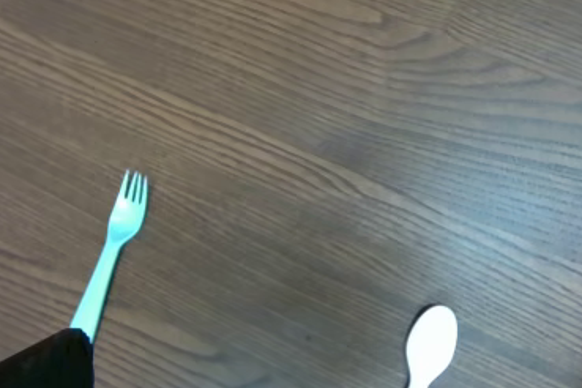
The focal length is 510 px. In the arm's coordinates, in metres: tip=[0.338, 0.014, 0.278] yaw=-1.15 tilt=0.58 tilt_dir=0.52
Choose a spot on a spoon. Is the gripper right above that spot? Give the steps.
Spoon: pixel (432, 338)
Spot straight below the gripper: (371, 267)
Offset right in the picture ≈ 0.044 m
Offset up in the picture ≈ -0.048 m
Picture right, in the arm's axes = (cos(yaw), sin(yaw)) = (cos(-1.15), sin(-1.15)) = (0.408, -0.913)
Picture up, in the arm's axes = (-sin(yaw), cos(yaw)) = (0.913, 0.408)
Move = offset right × picture right + offset up × picture up = 0.044 × (0.408, -0.913) + (-0.048) × (0.913, 0.408) = (-0.026, -0.060) m
Goal = tip + move = (0.338, 0.014) + (-0.026, -0.060) = (0.312, -0.046) m
Length of the move = √((-0.026)² + (-0.060)²) = 0.065 m
Lined up (within 0.02 m)? 0.065 ≥ 0.02, so no
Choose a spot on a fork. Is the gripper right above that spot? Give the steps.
Fork: pixel (131, 199)
Spot straight below the gripper: (371, 267)
Offset right in the picture ≈ -0.182 m
Offset up in the picture ≈ 0.049 m
Picture right, in the arm's axes = (cos(yaw), sin(yaw)) = (cos(-1.15), sin(-1.15)) = (0.408, -0.913)
Picture up, in the arm's axes = (-sin(yaw), cos(yaw)) = (0.913, 0.408)
Move = offset right × picture right + offset up × picture up = -0.182 × (0.408, -0.913) + 0.049 × (0.913, 0.408) = (-0.030, 0.186) m
Goal = tip + move = (0.338, 0.014) + (-0.030, 0.186) = (0.308, 0.200) m
Length of the move = √((-0.030)² + 0.186²) = 0.188 m
Lined up (within 0.02 m)? 0.188 ≥ 0.02, so no
